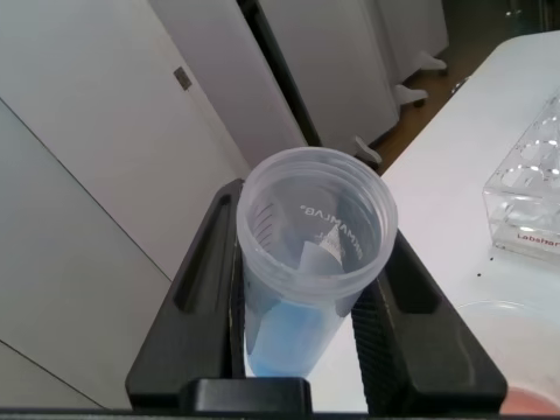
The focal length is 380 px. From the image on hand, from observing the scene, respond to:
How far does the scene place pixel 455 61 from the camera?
2.058 meters

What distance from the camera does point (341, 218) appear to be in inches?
4.10

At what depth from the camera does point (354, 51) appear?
159.3 centimetres

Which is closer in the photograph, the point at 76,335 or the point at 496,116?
the point at 496,116

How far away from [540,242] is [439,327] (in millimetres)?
313

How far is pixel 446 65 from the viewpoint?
2039mm

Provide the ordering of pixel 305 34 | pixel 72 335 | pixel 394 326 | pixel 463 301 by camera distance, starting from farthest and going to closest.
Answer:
pixel 305 34
pixel 72 335
pixel 463 301
pixel 394 326

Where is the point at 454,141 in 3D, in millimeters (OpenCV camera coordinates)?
(227, -89, 506)

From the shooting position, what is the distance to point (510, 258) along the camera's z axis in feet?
1.156

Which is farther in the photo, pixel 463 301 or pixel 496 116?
pixel 496 116

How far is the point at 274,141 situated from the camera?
1.143 m

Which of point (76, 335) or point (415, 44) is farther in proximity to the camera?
point (415, 44)

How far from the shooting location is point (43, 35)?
729 mm

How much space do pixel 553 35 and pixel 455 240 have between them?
16.67 inches

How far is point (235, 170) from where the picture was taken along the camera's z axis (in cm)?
90.7

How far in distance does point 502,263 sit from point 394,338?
1.081 ft

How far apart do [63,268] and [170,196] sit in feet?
1.134

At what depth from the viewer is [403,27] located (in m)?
1.976

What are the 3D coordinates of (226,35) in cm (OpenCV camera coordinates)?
(-13.7, -44.8, 95.6)

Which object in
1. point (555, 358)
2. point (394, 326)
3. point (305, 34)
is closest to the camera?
point (394, 326)

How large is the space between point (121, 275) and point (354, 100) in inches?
47.14

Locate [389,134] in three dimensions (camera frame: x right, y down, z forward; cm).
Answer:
(52.1, -36.2, 184.8)

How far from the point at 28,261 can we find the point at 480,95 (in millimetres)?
1024
